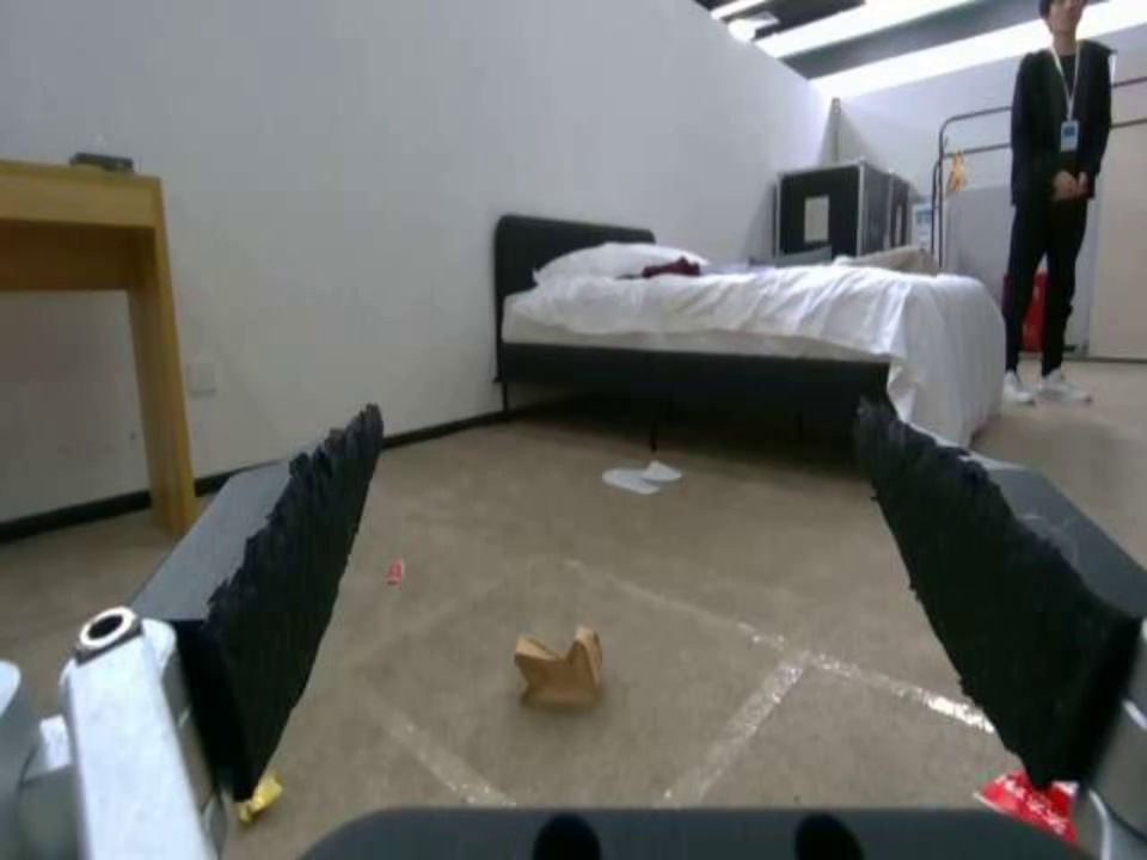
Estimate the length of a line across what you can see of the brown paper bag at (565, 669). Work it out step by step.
True size ~ 13.4 cm
Opposite edges: (522, 677), (601, 664)
Size in the image = sqrt((601 - 522)**2 + (677 - 664)**2) = 80 px
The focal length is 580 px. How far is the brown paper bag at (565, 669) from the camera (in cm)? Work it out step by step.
Depth = focal length * true size / size in the image = 580 * 13.4 / 80 = 97.2 cm
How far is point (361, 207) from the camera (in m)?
2.516
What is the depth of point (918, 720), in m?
0.912
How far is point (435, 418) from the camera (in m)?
2.828
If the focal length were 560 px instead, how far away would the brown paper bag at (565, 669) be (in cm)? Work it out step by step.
Depth = focal length * true size / size in the image = 560 * 13.4 / 80 = 93.8 cm
